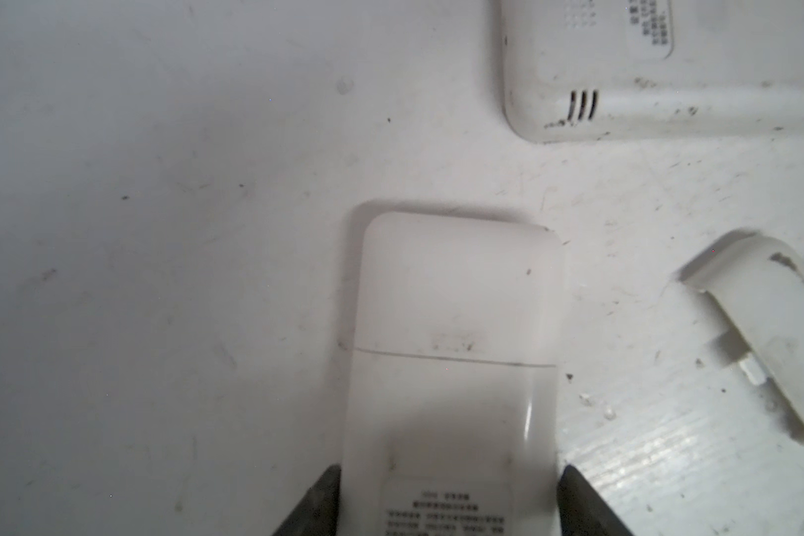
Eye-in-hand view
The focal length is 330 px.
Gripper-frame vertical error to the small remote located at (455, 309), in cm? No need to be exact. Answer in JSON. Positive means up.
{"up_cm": 5}
